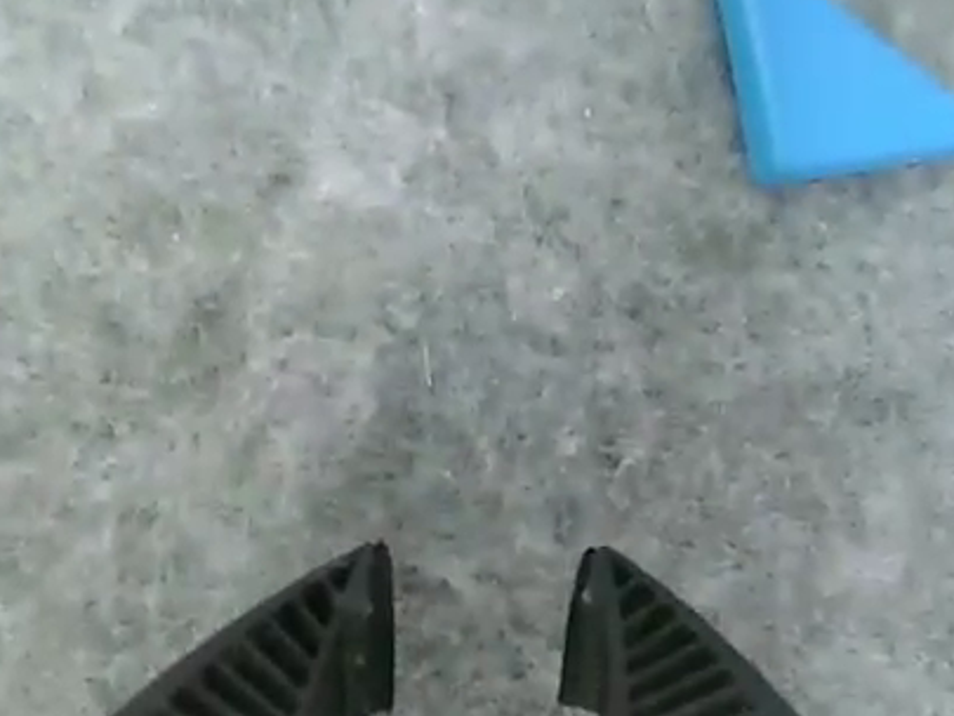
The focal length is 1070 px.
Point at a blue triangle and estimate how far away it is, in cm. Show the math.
Position in the image: (832, 76)
Edge pixels: (752, 176), (867, 27)
Apparent size = √((867 - 752)² + (176 - 27)²) = 188 px
Real size ≈ 2.5 cm
Distance = focal length · real size / apparent size = 1070 · 2.5 / 188 = 14.2 cm
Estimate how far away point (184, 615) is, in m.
0.137
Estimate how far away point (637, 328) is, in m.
0.148
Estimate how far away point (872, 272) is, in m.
0.153
